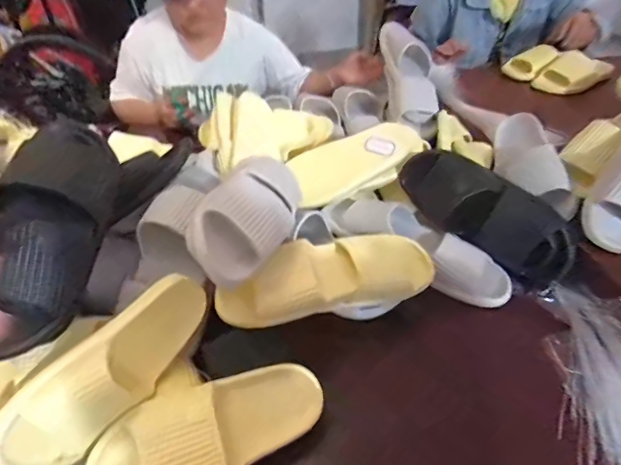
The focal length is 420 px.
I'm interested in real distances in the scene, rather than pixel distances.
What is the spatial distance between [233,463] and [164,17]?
1065 mm

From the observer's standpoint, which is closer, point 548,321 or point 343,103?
point 548,321

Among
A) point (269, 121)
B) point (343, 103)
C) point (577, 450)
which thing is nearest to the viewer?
point (577, 450)

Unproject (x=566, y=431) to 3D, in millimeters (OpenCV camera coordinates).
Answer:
(310, 242, 506)

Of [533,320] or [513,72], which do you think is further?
[513,72]

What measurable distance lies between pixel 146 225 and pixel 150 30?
2.574 ft

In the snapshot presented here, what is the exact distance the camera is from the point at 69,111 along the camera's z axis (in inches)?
98.77

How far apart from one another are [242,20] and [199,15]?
11.2cm

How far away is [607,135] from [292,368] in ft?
2.074

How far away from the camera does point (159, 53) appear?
44.14 inches

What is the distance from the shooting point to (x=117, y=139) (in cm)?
85.4

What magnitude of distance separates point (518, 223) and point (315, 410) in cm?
41.6

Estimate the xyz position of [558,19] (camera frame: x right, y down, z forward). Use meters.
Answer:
(0.785, -0.676, 1.320)

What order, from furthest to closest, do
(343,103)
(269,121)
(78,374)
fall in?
(343,103) > (269,121) > (78,374)

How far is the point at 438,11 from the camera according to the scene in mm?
1153

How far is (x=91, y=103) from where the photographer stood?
2.543 metres

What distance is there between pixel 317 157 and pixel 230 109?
18.6 centimetres

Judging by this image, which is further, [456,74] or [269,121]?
[456,74]

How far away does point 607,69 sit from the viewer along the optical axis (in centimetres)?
109.6

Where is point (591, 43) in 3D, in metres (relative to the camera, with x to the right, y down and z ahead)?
(0.863, -0.580, 1.279)

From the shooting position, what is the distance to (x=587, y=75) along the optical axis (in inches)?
41.45

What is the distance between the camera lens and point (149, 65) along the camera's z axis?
1.130 m

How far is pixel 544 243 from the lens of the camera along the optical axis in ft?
2.077
